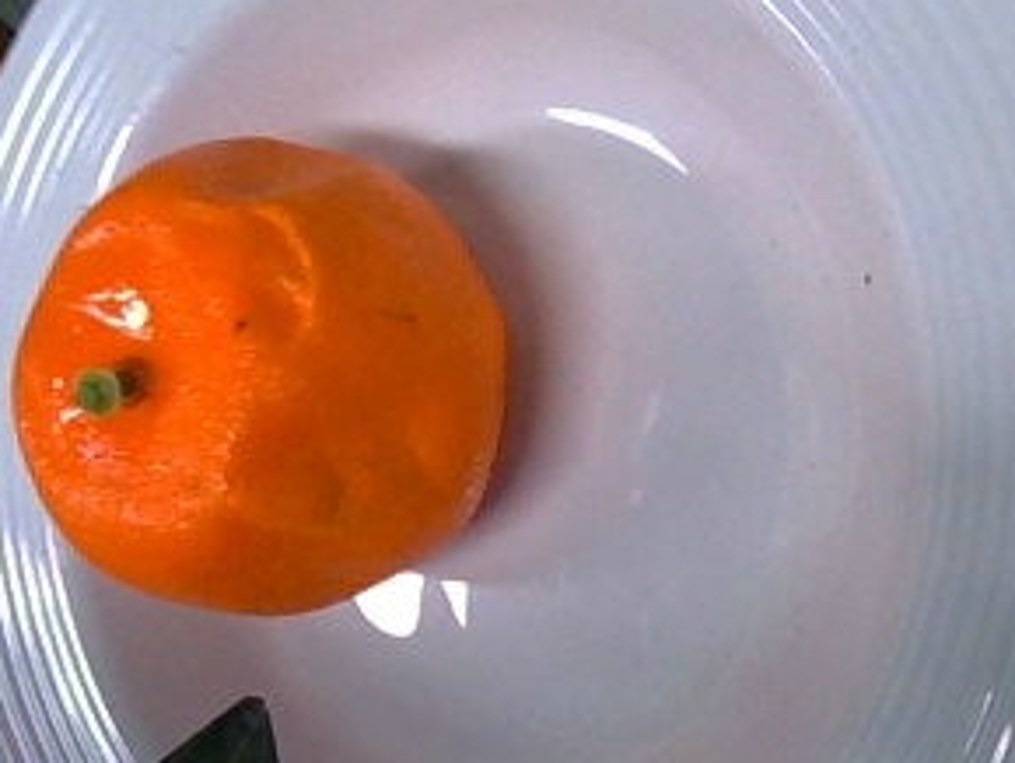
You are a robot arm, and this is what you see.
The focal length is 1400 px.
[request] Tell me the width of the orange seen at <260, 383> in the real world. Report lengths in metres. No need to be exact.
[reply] approx. 0.07 m
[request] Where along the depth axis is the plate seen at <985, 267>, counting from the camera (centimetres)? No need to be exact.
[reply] approx. 17 cm
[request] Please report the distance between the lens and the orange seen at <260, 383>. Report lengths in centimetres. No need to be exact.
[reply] approx. 19 cm
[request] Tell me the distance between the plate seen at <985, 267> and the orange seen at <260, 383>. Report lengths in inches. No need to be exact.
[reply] approx. 4 in
